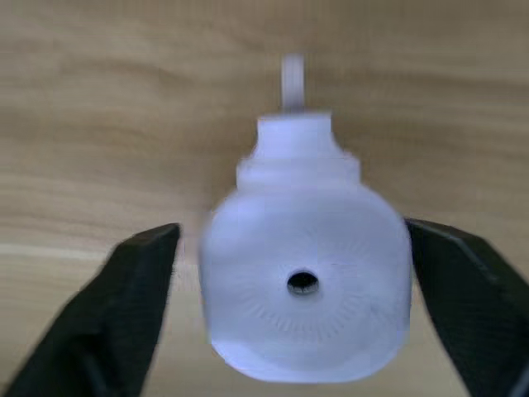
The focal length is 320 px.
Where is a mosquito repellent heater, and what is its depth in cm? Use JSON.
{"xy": [304, 294], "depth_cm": 8.3}
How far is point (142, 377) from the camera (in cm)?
7.8
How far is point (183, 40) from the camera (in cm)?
11.1
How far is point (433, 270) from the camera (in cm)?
8.8
